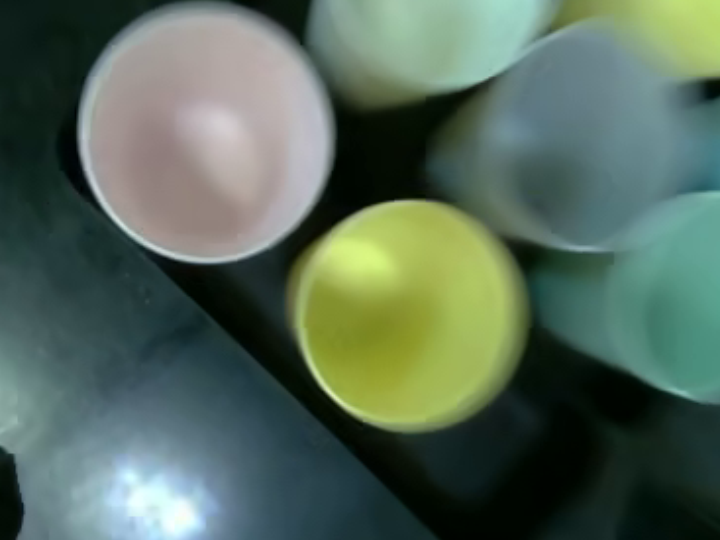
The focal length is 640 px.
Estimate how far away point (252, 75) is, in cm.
21.0
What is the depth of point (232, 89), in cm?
21.7
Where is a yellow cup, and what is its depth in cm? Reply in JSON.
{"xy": [407, 293], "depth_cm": 25.9}
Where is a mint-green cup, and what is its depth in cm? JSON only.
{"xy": [689, 307], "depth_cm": 25.4}
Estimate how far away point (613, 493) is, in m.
0.340
